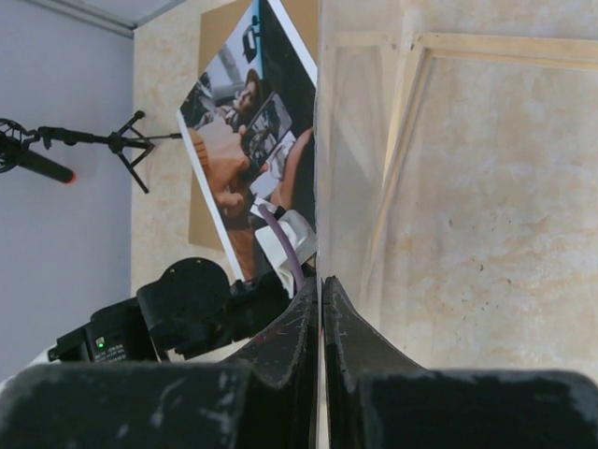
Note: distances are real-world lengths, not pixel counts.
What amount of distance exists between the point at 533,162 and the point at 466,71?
0.391 feet

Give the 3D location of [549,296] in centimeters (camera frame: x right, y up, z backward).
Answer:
(23.2, -6.6, -35.3)

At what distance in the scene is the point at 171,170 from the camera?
79.8 cm

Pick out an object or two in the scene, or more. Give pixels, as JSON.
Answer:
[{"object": "clear pane", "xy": [358, 112]}]

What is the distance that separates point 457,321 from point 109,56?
36.13 inches

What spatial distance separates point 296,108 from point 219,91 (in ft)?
0.62

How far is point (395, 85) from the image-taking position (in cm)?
46.7

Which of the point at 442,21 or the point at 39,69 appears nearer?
the point at 442,21

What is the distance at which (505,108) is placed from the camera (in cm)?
38.0

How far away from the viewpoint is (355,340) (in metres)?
0.09

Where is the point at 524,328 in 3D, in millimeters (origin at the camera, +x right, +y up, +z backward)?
(216, -100, -367)

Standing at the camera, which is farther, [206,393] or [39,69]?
[39,69]

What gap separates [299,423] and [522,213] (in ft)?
1.27

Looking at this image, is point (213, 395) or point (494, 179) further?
point (494, 179)

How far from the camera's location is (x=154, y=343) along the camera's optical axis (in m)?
0.33

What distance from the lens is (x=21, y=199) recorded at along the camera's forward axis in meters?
0.82

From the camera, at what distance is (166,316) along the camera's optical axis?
32.5 cm

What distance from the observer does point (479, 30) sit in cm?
39.7
